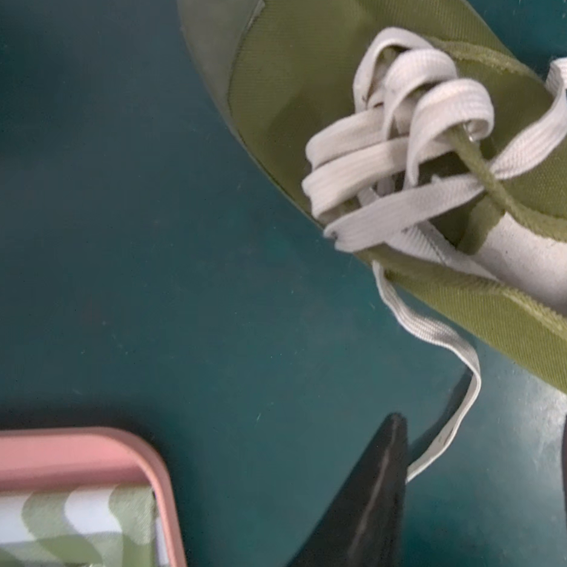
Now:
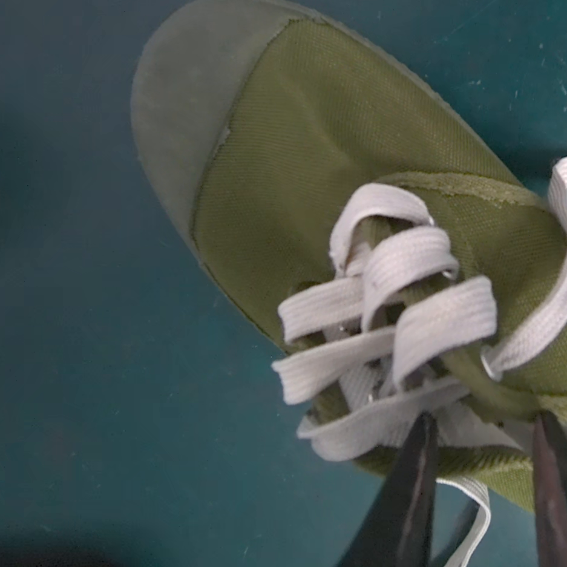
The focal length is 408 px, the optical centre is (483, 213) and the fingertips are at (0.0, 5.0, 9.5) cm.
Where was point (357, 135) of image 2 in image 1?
[379, 4]
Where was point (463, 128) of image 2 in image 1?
[470, 10]
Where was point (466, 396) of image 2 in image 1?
[469, 197]
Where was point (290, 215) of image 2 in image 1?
[316, 80]
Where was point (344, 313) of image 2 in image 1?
[365, 140]
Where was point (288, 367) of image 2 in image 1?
[318, 178]
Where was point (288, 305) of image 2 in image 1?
[316, 139]
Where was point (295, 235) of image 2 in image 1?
[318, 103]
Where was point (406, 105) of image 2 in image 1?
out of view
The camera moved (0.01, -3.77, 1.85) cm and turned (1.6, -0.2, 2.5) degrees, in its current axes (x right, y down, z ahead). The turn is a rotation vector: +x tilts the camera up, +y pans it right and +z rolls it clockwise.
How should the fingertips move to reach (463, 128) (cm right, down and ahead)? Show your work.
In image 1: (470, 10)
Lens distortion: small, but non-square pixels can throw off triangulation
Estimated depth ≈ 13.9 cm
Right of the camera ≈ -0.7 cm
Down from the camera ≈ -2.7 cm
Offset = (right, down, depth) − fingertips = (-0.7, -2.7, 13.9) − (0.0, 5.0, 9.5) = (-0.7, -7.7, 4.4) cm
Would the fingertips close on that exact spot? no
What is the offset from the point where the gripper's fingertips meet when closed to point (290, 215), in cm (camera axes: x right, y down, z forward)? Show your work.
In image 1: (316, 80)
Lens distortion: small, but non-square pixels can throw off triangulation
Estimated depth ≈ 14.7 cm
Right of the camera = (x − centre x) × depth ÷ focal length = (290 − 483) × 14.7 ÷ 408 = -7.0 cm
Down from the camera = (y − centre y) × depth ÷ focal length = (215 − 213) × 14.7 ÷ 408 = 0.1 cm
Offset = (right, down, depth) − fingertips = (-7.0, 0.1, 14.7) − (0.0, 5.0, 9.5) = (-7.0, -4.9, 5.2) cm
Would the fingertips close on that exact spot? no
